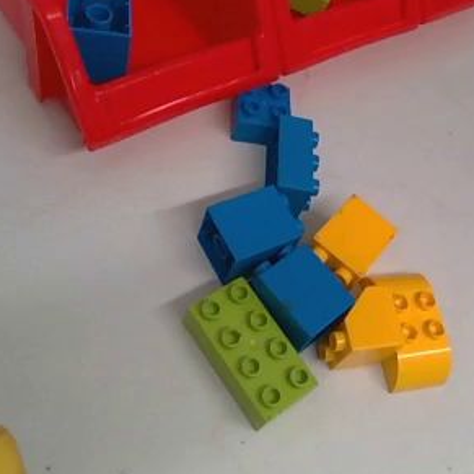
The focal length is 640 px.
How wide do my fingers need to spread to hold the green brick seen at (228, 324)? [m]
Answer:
0.033m
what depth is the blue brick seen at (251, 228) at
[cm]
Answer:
31.0cm
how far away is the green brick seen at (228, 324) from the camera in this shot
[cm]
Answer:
29.4cm
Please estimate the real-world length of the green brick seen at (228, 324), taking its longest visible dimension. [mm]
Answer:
62mm
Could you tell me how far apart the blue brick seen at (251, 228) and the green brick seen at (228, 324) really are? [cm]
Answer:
4.7cm
